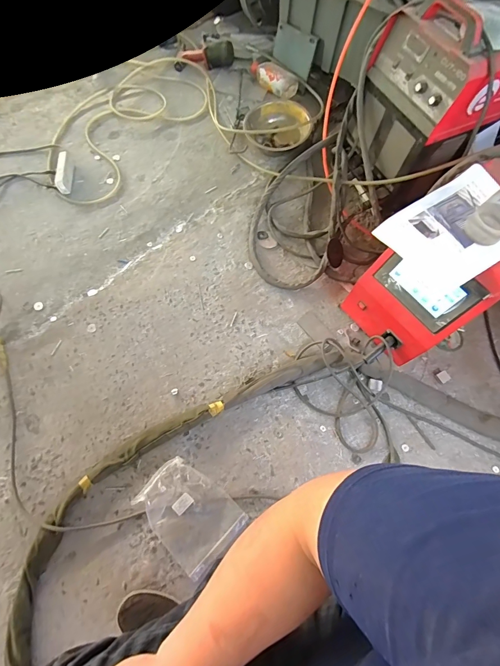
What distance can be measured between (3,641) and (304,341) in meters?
0.989

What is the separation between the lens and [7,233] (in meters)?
1.180

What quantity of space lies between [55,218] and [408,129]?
1.180 meters

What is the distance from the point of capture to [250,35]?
4.967ft

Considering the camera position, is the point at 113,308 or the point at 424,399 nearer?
the point at 424,399

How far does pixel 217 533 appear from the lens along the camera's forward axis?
0.784 meters

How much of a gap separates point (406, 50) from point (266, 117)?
0.603 meters

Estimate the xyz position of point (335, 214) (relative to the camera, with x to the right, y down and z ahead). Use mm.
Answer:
(288, -399, 1106)

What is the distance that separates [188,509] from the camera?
0.807 metres

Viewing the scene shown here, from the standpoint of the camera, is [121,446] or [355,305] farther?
[355,305]

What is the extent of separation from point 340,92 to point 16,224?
1.407 meters

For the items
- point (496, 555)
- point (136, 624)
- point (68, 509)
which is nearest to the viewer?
point (496, 555)

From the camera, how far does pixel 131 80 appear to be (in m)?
1.469

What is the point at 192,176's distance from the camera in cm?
126.9

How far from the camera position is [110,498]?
81.8 cm

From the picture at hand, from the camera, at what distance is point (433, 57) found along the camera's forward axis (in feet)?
2.646

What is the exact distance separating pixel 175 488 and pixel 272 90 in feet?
5.209

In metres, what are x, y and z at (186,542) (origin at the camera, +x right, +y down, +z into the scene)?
(-0.151, 0.495, 0.779)

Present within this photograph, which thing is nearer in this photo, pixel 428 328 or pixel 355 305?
pixel 428 328

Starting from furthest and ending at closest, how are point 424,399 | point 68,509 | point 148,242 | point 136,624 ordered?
1. point 148,242
2. point 424,399
3. point 68,509
4. point 136,624

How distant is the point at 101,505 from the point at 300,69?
1776 millimetres

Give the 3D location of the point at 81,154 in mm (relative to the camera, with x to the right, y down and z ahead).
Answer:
(-668, -708, 1309)

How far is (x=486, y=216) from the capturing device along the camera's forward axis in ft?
2.290
